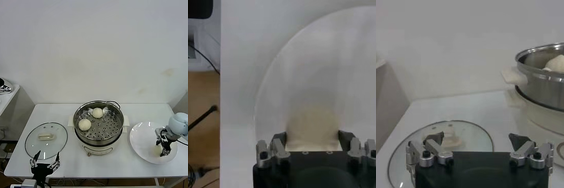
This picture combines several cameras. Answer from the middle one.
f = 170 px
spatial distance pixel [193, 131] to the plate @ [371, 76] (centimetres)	107.3
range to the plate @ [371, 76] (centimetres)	22.5
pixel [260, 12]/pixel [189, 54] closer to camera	pixel [260, 12]
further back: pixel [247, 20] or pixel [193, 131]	pixel [193, 131]
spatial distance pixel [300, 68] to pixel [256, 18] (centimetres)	9.5
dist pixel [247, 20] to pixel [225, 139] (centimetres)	17.5
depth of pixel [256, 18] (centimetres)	24.5
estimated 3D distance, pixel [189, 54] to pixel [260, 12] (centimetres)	66.6
